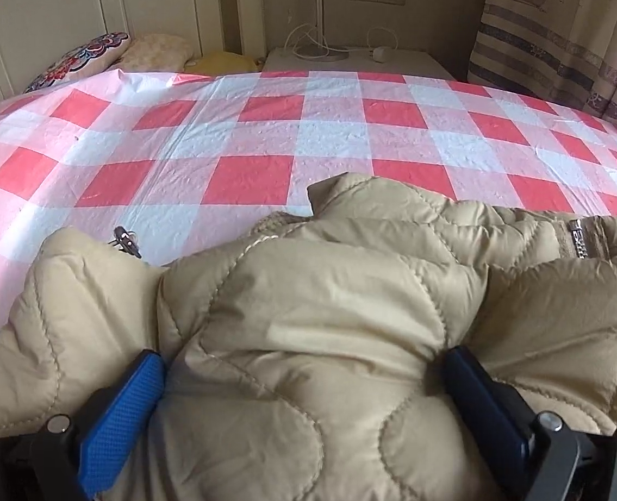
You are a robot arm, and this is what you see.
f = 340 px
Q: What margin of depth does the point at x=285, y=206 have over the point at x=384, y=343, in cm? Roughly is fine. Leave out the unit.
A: 12
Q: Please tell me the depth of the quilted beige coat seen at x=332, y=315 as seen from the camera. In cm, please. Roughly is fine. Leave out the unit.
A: 9
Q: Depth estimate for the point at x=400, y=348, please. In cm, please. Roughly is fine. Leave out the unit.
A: 9
